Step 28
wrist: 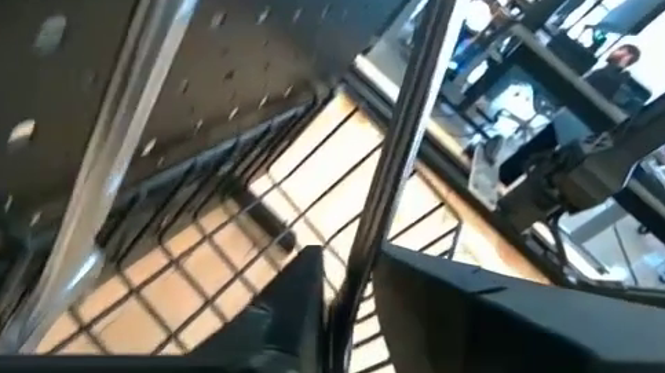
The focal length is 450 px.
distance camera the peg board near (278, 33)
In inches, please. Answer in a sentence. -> It's roughly 6.5 inches from the lens.
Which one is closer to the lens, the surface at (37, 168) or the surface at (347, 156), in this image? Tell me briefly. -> The surface at (37, 168), it seems.
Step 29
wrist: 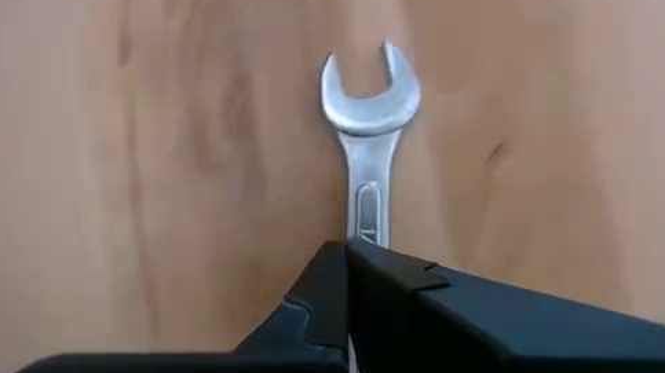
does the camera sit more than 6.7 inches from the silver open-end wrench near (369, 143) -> no
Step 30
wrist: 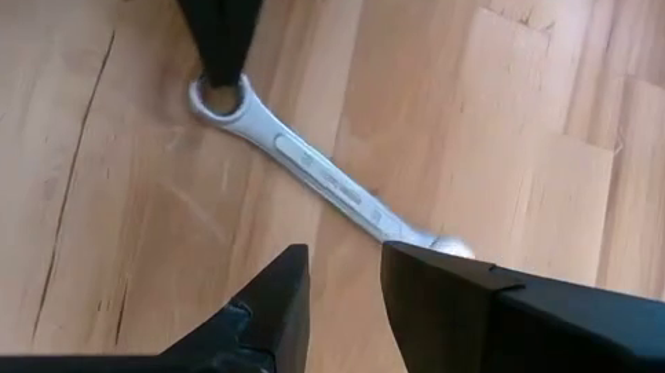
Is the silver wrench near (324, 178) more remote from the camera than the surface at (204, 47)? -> yes
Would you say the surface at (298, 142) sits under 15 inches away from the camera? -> yes
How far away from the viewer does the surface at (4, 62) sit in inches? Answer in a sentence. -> It's 5.0 inches away.
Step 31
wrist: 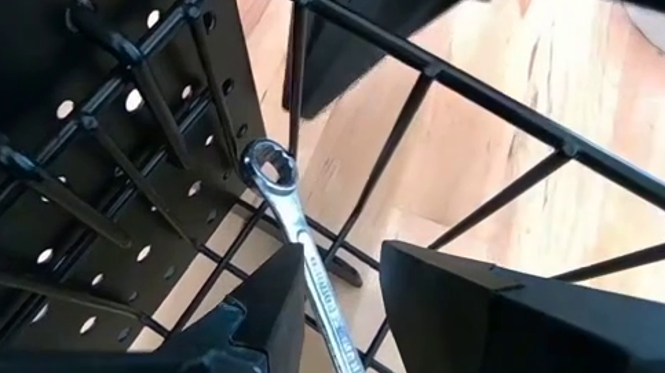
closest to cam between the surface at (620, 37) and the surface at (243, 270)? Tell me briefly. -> the surface at (243, 270)
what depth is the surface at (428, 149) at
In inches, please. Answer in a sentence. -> The camera is 8.6 inches from the surface at (428, 149).
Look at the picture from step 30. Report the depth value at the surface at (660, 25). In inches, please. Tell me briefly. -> 9.2 inches, roughly.
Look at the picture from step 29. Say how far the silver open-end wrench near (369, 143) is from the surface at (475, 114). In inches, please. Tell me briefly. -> Somewhere around 1.2 inches.
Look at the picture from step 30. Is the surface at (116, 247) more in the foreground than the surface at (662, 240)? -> yes
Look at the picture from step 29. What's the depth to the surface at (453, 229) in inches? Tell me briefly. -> About 4.8 inches.
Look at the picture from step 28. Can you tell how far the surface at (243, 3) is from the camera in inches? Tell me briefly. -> Close to 5.1 inches.
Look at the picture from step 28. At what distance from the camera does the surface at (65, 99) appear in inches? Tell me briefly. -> Close to 3.8 inches.
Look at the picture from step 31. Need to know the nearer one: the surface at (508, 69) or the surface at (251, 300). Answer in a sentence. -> The surface at (251, 300) sits closer.
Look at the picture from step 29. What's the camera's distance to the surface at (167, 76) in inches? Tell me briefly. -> 4.6 inches, roughly.
